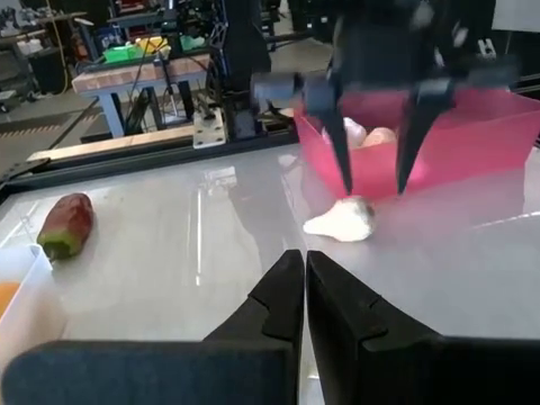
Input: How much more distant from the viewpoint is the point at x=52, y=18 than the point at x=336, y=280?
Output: 4.620 m
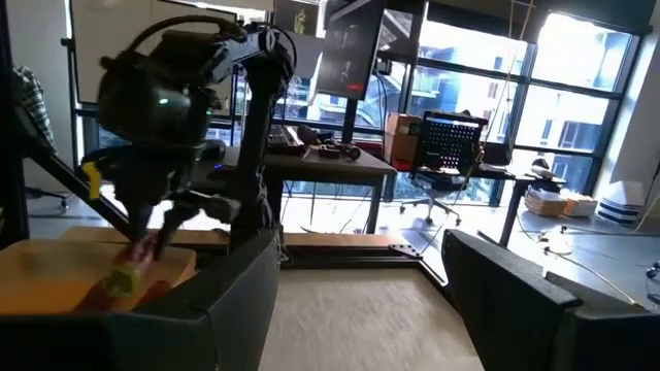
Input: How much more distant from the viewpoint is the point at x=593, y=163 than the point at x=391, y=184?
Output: 0.854 m
